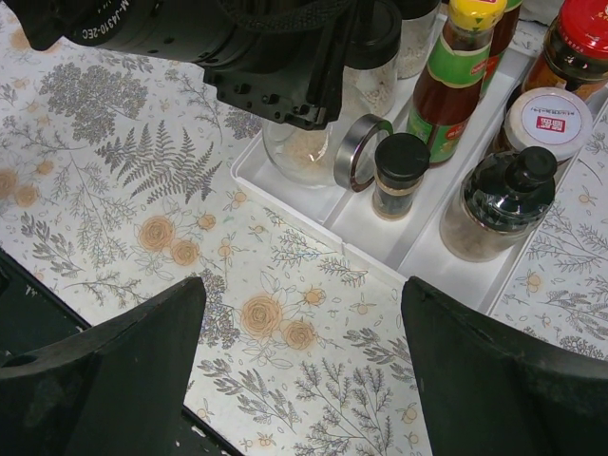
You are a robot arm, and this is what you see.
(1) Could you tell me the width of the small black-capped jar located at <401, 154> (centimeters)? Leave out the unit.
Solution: 3.5
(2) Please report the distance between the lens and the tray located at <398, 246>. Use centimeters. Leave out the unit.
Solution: 40.0
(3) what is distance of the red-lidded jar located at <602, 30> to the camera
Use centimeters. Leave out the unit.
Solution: 29.0
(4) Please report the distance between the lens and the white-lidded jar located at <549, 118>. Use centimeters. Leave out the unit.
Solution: 31.7
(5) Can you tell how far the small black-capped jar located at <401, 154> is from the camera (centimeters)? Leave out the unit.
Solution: 31.4
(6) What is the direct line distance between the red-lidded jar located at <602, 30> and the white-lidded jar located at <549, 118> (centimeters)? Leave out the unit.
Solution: 6.5
